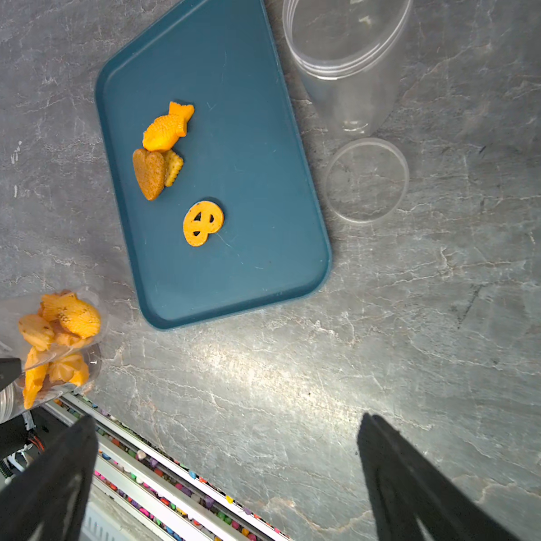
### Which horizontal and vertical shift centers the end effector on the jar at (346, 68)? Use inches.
2.4 right, then 4.0 up

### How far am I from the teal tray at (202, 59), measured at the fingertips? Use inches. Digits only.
13.3

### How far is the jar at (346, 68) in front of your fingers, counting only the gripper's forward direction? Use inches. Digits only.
4.9

